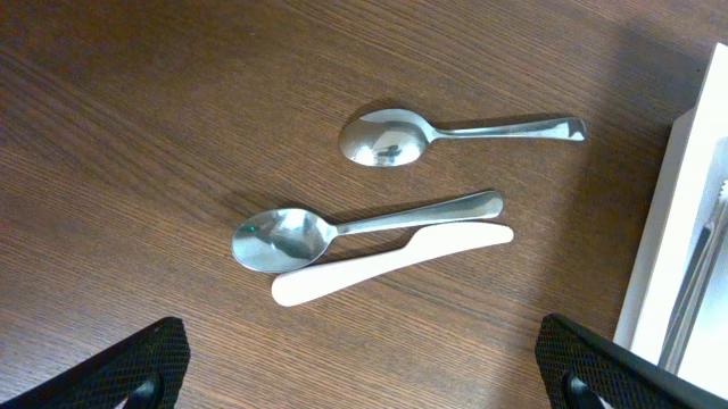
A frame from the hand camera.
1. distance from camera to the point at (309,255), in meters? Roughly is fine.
About 0.25 m.
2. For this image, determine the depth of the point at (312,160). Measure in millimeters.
About 267 mm from the camera.
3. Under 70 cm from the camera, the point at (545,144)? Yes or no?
Yes
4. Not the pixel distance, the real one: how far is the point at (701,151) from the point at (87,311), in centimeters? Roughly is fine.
It's about 42 cm.
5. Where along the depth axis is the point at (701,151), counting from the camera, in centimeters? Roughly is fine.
About 24 cm from the camera.
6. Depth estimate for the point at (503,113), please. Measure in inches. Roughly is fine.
I'd estimate 11 in.
